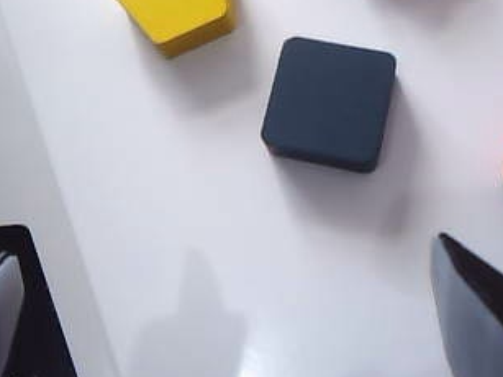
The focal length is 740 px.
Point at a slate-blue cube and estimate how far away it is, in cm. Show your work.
Location: (331, 89)
Endpoints: (316, 163), (341, 44)
Size in pixels = sqrt((341 - 316)**2 + (163 - 44)**2) = 122 px
Actual size ~ 3.4 cm
Depth = focal length * actual size / size in pixels = 740 * 3.4 / 122 = 20.6 cm
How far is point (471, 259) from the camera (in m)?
0.101
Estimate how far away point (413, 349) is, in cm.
20.8
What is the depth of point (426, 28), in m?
0.221
